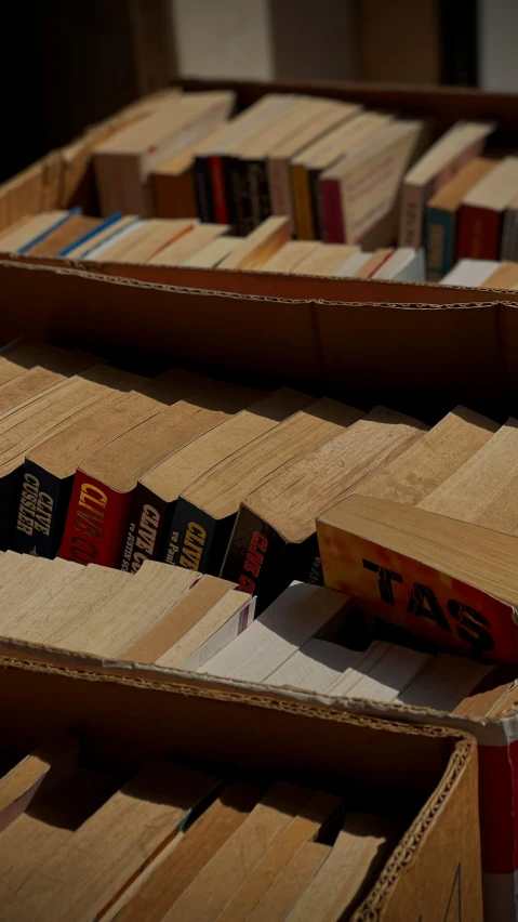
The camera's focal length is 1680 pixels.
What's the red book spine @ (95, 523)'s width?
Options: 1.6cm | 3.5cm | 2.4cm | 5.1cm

3.5cm

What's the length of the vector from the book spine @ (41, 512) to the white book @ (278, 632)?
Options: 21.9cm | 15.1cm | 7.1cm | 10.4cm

21.9cm

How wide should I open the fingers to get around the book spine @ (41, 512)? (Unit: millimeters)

30mm

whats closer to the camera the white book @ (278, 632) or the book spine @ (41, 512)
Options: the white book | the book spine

the white book

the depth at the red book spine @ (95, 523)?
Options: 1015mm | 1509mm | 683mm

1015mm

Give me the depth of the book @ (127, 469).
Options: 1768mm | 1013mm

1013mm

